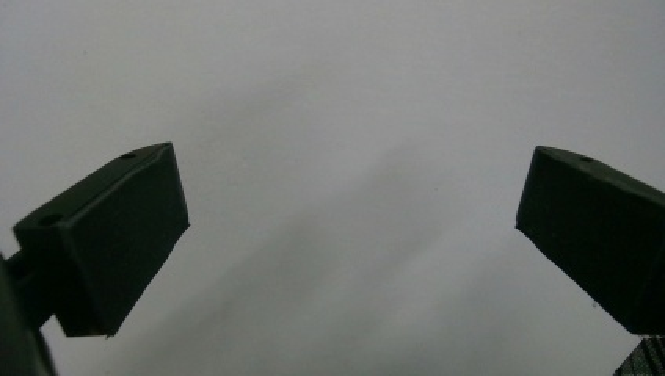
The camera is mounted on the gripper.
Are the camera and point (265, 58) separated by more than 9 centimeters? Write 1 for yes and 0 for no.
1

Are the camera and point (436, 257) separated by more than 11 centimeters? Write 1 for yes and 0 for no.
1

Are the camera and point (276, 52) separated by more than 45 centimeters? Write 1 for yes and 0 for no.
0

Are the camera and point (141, 82) separated by more than 8 centimeters? Write 1 for yes and 0 for no.
1

